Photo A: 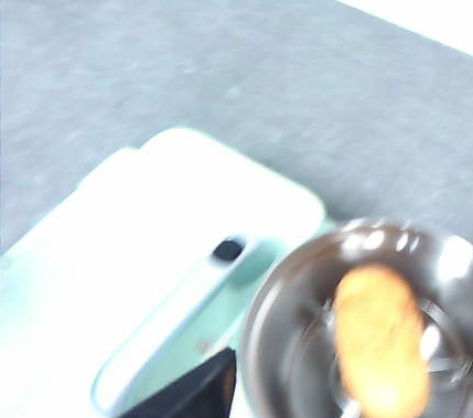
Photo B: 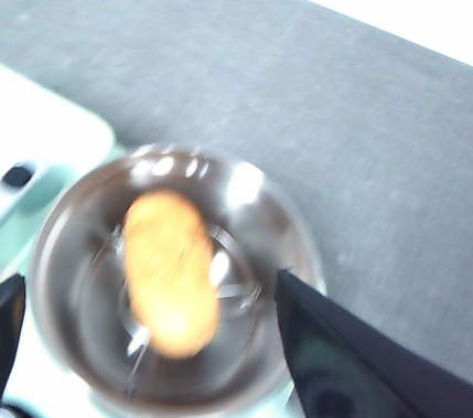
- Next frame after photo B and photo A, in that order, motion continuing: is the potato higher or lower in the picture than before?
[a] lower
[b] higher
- [a] lower
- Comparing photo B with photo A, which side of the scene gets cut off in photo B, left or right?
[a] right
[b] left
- [b] left
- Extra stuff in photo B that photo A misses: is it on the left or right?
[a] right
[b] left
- [a] right
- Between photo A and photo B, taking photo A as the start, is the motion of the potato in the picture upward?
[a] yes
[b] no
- [a] yes
